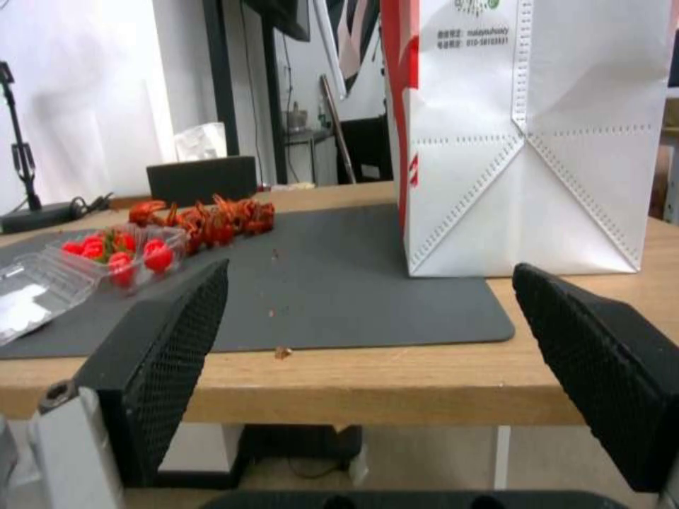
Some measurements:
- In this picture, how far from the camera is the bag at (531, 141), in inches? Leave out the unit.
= 11
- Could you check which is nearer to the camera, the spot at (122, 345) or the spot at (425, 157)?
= spot at (122, 345)
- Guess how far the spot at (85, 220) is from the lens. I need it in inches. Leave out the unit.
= 31
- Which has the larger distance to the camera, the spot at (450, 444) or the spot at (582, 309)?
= spot at (450, 444)
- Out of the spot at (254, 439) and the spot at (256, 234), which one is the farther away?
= spot at (254, 439)
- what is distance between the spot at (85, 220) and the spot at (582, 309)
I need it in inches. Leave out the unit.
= 38
